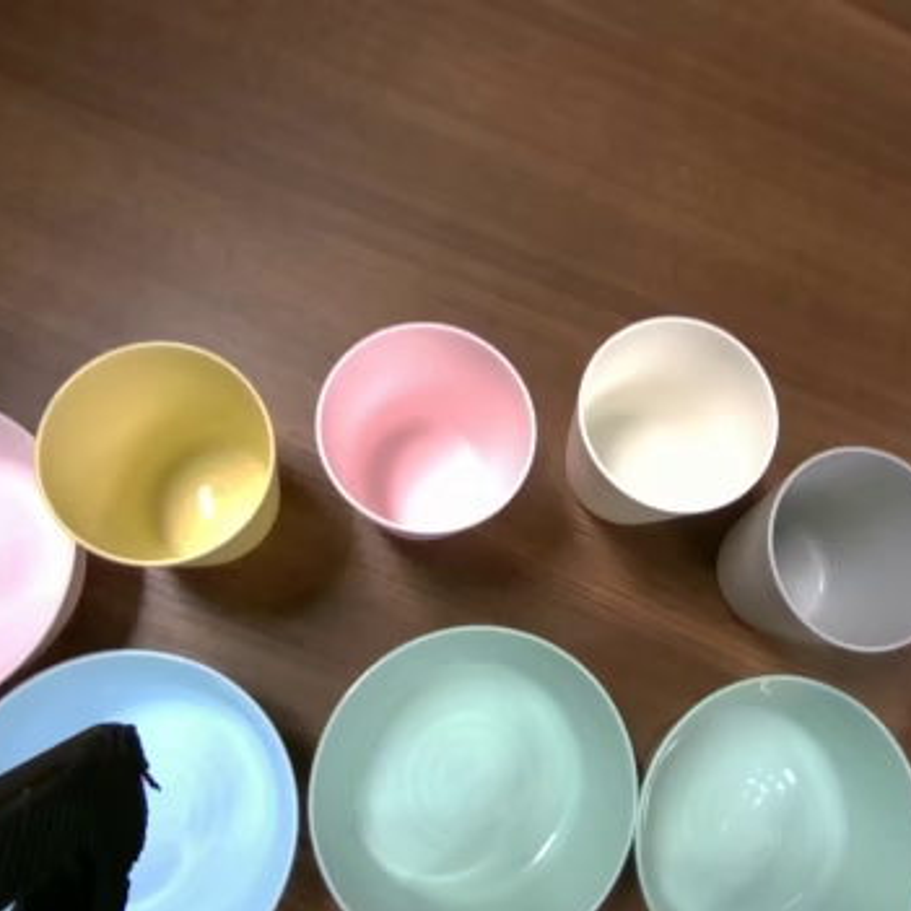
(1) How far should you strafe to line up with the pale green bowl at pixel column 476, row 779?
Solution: 1.3 in to the left
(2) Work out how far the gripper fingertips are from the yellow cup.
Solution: 11.6 in
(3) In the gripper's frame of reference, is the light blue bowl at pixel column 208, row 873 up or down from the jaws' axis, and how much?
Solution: 8.3 in down
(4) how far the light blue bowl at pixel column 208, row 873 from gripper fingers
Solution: 11.5 in
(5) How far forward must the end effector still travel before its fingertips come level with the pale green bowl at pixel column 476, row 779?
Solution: 7.3 in
